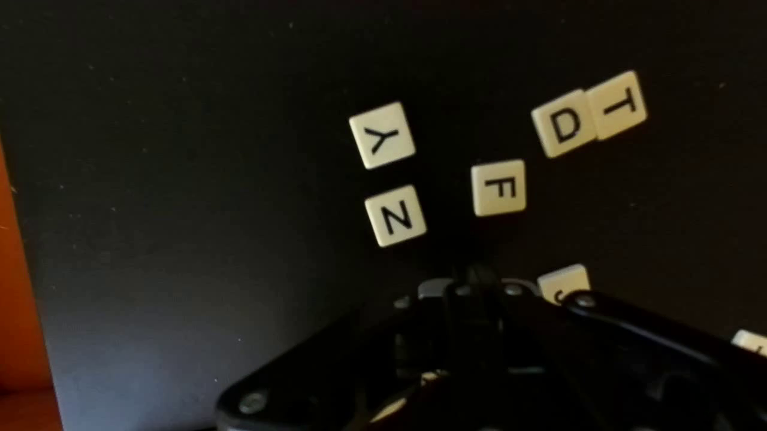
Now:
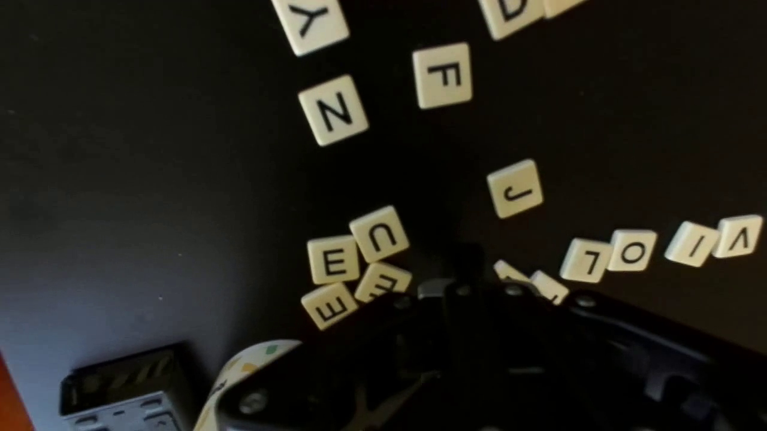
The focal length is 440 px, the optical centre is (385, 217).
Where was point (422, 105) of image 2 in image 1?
[476, 211]
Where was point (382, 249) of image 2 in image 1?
hidden
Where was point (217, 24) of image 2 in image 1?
[297, 139]
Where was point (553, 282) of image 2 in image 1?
hidden
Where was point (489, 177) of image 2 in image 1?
[539, 279]
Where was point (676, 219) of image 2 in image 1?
[732, 327]
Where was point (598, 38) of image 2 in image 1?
[646, 154]
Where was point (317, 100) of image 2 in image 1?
[380, 205]
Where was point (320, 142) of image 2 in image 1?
[379, 242]
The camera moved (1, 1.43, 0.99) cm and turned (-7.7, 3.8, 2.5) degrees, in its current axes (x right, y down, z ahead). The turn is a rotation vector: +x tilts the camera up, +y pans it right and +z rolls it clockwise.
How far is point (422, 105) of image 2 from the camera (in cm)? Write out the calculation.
Same point in image 1: (476, 211)
Lens distortion: small
With the camera's turn undone = (476, 211) rotated by (7.7, -3.8, -2.5) degrees = (445, 148)
Parallax in y = 148 - 105 = 43 px
Pixels from centre = 148 - 217 = -69 px
Depth = (focal length × move down - pixels from centre × move ahead) / parallax = (440 × 1.43 - (-69) × 0.99) / 43 = (629.2 - (-68.31)) / 43 = 697.51 / 43 = 16.2 cm
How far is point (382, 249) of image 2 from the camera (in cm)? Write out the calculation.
Same point in image 1: hidden, so can't triangulate
Estimated depth ≈ 17.7 cm
